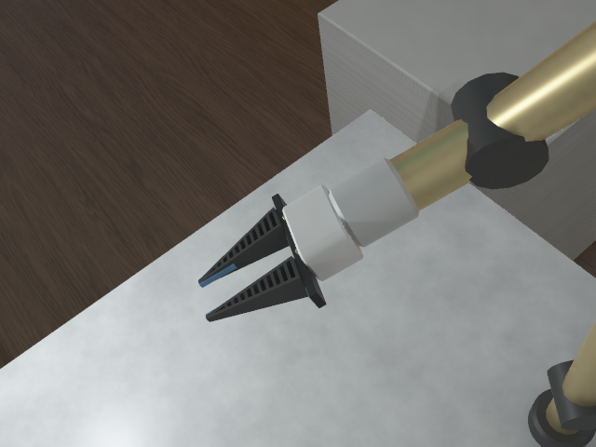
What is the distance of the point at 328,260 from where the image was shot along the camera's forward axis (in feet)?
1.368

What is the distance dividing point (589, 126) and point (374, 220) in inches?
35.39

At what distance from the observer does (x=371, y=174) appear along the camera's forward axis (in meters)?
0.415

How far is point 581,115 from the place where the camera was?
35.2 cm

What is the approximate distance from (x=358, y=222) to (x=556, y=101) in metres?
0.138

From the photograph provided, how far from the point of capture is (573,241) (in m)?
1.646

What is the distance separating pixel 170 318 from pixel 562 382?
50.2 centimetres

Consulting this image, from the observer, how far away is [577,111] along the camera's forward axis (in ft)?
1.132

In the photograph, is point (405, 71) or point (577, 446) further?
point (405, 71)

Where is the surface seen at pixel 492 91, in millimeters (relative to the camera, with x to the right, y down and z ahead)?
(124, -84, 404)

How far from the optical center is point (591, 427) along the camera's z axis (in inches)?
25.36

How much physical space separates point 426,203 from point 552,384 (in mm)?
343

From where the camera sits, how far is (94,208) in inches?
83.78

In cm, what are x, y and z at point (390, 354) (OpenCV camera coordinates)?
(11.8, 16.6, 80.6)

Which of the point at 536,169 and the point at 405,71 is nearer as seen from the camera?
the point at 536,169

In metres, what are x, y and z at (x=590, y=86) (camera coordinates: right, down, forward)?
(0.150, -0.070, 0.325)

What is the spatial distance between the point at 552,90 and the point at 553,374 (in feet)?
1.315

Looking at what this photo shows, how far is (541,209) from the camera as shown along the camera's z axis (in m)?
1.284

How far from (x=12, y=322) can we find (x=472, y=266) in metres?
1.545

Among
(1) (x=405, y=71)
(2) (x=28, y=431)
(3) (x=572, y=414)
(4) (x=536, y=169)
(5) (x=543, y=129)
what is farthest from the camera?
(1) (x=405, y=71)

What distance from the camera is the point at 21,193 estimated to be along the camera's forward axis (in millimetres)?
2207

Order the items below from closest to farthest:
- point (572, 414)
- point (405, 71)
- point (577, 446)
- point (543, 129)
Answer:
point (543, 129)
point (572, 414)
point (577, 446)
point (405, 71)

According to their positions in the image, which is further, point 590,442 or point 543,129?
point 590,442
